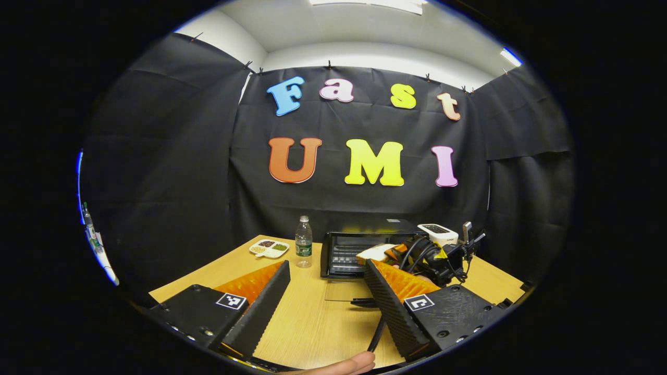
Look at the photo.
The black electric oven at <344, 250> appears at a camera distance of 23 inches.
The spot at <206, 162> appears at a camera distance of 25 inches.
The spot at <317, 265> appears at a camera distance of 21 inches.
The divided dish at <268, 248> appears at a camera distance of 24 inches.
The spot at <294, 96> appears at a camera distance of 34 inches.
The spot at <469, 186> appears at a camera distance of 31 inches.
